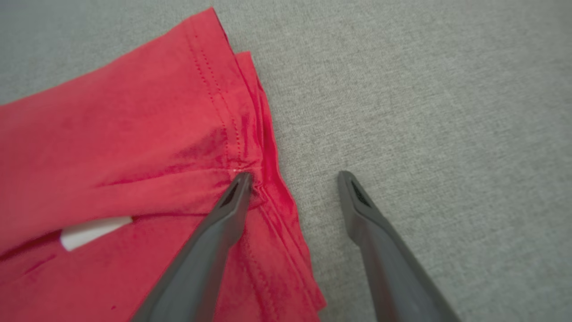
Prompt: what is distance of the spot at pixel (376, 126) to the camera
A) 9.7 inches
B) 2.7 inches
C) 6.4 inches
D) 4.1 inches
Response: D) 4.1 inches

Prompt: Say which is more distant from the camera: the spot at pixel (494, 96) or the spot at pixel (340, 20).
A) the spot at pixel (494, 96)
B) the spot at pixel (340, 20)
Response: B) the spot at pixel (340, 20)

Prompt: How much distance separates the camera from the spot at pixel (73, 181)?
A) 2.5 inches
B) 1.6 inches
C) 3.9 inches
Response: C) 3.9 inches

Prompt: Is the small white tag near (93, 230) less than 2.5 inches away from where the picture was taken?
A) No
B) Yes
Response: A) No

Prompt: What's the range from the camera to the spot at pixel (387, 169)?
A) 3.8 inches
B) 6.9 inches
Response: A) 3.8 inches

